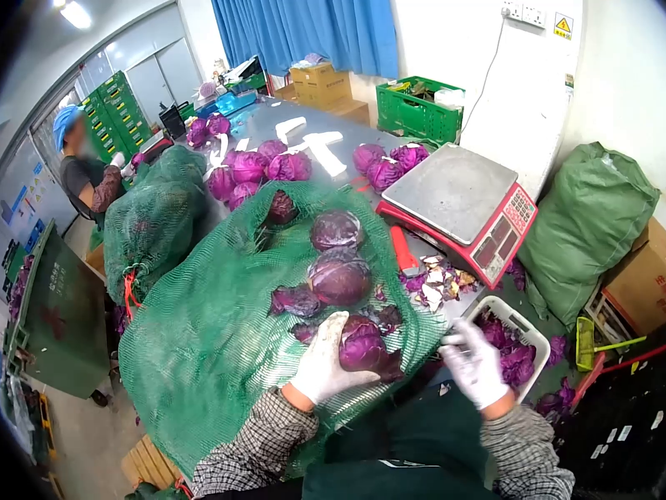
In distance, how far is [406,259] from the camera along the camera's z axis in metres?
0.530

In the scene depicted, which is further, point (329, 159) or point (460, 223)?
point (329, 159)

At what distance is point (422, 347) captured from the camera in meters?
0.425

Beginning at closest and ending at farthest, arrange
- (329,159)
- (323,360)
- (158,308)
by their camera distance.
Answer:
(323,360)
(158,308)
(329,159)

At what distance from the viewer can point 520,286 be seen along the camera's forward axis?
3.945 ft

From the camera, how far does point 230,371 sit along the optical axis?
0.443 m

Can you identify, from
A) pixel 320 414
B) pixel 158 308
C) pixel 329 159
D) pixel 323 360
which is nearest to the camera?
pixel 323 360

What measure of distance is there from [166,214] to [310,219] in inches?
15.23

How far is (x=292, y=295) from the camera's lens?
54.7 centimetres

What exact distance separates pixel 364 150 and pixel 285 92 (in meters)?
2.283

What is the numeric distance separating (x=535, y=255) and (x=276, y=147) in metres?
1.315

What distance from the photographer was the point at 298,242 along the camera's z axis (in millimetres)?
628

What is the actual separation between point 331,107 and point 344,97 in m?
0.171

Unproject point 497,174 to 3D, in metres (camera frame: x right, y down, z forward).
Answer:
(0.395, -0.187, 0.504)

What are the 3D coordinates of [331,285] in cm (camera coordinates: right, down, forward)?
(-0.3, 6.3, 45.2)

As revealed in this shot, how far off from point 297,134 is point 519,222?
35.99 inches

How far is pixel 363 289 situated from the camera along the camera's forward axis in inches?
18.41

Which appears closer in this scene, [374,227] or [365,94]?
[374,227]

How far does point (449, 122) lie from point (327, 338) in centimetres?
123.9

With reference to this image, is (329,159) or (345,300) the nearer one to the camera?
(345,300)

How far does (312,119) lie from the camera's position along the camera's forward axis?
114.7cm

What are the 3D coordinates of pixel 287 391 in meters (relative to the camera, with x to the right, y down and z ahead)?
(-0.069, 0.201, 0.323)

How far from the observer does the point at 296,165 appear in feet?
2.266
